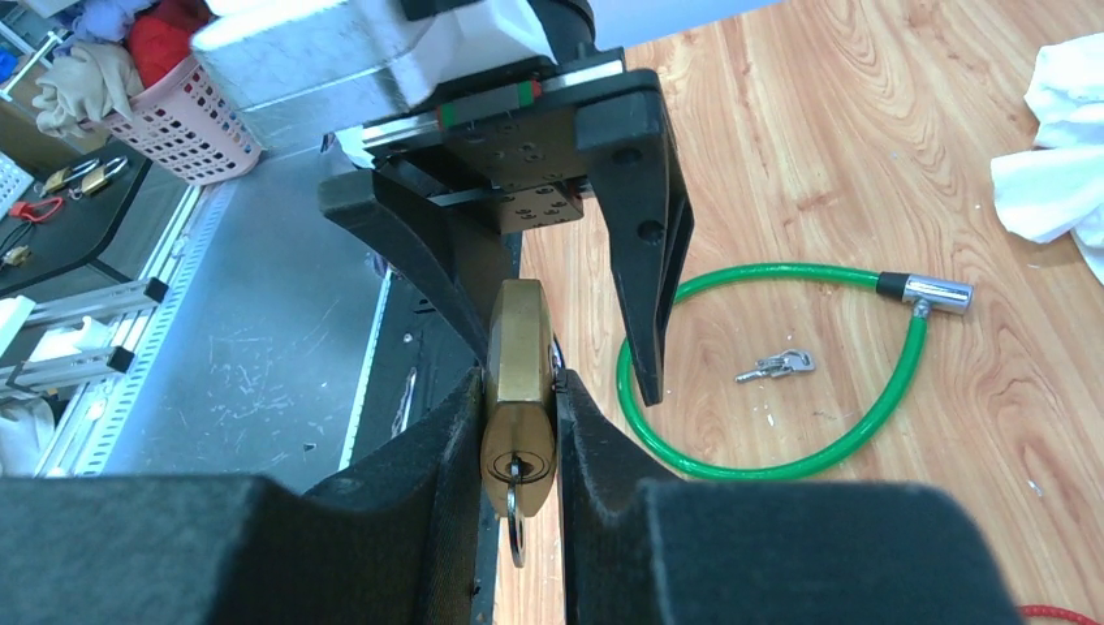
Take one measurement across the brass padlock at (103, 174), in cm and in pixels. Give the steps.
Actual size ~ 13.7 cm
Endpoints: (70, 197), (127, 159)
Size in the image = sqrt((127 - 70)**2 + (197 - 159)**2) = 69 px
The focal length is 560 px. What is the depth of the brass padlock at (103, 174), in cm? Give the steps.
Depth = focal length * actual size / size in the image = 560 * 13.7 / 69 = 111.2 cm
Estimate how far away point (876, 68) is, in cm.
55.6
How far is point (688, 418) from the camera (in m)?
0.431
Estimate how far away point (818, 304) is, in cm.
44.4
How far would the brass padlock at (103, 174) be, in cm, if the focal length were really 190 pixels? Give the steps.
Depth = focal length * actual size / size in the image = 190 * 13.7 / 69 = 37.7 cm
